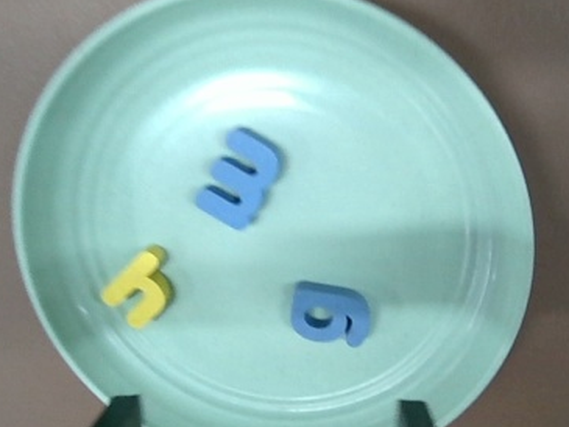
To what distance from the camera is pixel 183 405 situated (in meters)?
0.27

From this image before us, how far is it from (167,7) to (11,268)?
149mm

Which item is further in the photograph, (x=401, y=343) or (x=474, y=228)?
(x=401, y=343)

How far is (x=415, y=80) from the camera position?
210 mm

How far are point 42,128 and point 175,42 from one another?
0.197 ft

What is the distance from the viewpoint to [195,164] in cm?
24.5

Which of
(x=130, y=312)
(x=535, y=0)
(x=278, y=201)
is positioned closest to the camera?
(x=535, y=0)

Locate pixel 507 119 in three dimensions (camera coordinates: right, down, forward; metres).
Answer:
(0.084, -0.035, 0.224)

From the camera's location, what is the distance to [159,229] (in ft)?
0.84

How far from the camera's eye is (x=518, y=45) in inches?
8.47

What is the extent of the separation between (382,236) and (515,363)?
8.2cm

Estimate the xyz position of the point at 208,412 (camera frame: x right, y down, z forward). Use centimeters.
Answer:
(-3.4, 8.9, 27.3)

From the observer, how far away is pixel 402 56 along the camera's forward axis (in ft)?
0.68

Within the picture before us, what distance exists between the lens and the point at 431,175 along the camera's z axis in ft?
0.74

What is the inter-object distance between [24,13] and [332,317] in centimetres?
17.5

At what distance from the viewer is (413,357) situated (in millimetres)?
249

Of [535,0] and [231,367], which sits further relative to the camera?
[231,367]

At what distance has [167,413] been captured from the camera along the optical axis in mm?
271

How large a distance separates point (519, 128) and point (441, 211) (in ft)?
0.14

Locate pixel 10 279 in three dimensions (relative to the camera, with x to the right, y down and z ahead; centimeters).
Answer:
(-12.8, 3.1, 28.6)

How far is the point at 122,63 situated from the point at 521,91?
0.15 metres

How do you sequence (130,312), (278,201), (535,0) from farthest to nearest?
(130,312) → (278,201) → (535,0)

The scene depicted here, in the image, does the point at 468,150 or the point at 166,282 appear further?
the point at 166,282
